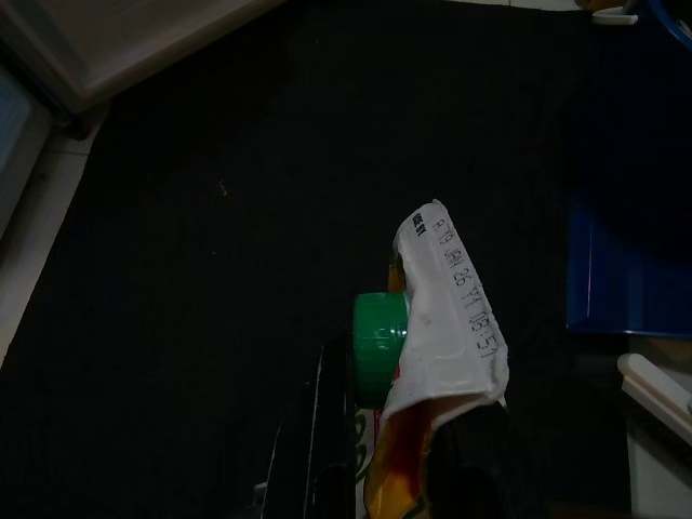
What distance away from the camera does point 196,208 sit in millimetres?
728

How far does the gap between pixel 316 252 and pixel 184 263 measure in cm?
21.2

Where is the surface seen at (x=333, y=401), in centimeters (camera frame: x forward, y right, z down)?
(7.7, -0.2, 2.6)

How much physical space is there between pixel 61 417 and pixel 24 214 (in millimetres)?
329

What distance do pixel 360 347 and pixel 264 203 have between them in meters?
0.654

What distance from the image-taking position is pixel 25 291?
68.5cm

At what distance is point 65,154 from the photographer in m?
0.742

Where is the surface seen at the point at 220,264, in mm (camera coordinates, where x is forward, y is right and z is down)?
(698, -200, 18)

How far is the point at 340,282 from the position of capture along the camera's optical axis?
2.225ft

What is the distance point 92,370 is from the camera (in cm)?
66.2

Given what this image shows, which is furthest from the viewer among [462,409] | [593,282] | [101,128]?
[101,128]

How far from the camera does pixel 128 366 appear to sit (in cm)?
66.1

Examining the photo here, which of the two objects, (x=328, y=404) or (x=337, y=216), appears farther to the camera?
(x=337, y=216)

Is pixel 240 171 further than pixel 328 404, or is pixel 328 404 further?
pixel 240 171

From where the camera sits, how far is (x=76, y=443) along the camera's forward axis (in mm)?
634

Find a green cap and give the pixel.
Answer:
(378, 344)

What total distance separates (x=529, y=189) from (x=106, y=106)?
727mm

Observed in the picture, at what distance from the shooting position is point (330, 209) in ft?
2.333
